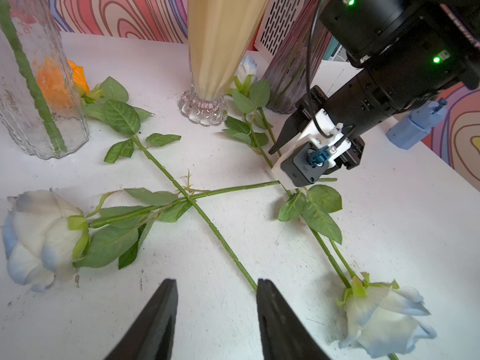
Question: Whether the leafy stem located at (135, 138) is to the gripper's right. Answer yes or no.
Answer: No.

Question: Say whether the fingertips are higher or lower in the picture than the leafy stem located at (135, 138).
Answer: The fingertips are lower in the picture.

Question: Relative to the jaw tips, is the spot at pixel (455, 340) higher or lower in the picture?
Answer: In the picture, the spot at pixel (455, 340) appears lower than the jaw tips.

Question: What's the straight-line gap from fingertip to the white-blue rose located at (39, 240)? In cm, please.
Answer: The gap is 13.8 cm.

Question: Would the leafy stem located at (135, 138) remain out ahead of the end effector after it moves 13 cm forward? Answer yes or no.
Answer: Yes.

